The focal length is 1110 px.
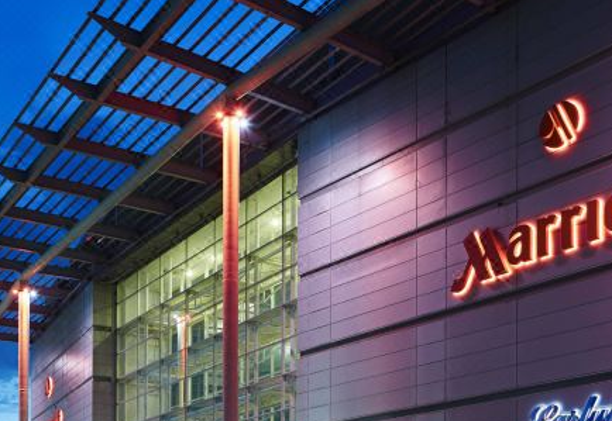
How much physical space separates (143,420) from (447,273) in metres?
25.9

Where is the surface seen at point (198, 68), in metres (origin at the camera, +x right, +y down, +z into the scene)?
(-3.26, -4.27, 33.71)

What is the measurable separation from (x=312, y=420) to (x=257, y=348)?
7.51m

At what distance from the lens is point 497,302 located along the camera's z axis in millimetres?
27915

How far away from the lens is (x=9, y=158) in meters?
42.5

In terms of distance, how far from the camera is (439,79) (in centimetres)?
3116

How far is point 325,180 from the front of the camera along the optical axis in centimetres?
3545

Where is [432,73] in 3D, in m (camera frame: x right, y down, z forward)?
(3.53, -3.81, 31.47)

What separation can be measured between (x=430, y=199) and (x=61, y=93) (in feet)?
45.1

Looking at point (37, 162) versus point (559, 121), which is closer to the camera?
point (559, 121)

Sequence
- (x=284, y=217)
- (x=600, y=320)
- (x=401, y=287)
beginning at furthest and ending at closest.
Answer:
(x=284, y=217)
(x=401, y=287)
(x=600, y=320)

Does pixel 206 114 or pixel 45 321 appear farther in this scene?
pixel 45 321

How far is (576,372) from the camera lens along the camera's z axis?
2542 centimetres

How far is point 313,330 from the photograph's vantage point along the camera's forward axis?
35.0 m

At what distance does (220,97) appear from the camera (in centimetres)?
3423

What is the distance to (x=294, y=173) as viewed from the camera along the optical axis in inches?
1558

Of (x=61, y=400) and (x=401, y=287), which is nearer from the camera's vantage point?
(x=401, y=287)

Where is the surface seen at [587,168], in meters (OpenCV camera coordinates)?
(6.54, -0.97, 26.03)

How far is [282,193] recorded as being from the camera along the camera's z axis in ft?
132

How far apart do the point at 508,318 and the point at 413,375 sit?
397cm

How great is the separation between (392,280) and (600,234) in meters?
7.76

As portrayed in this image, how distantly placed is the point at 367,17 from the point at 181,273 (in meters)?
19.9

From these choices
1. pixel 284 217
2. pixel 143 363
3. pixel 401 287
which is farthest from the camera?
pixel 143 363
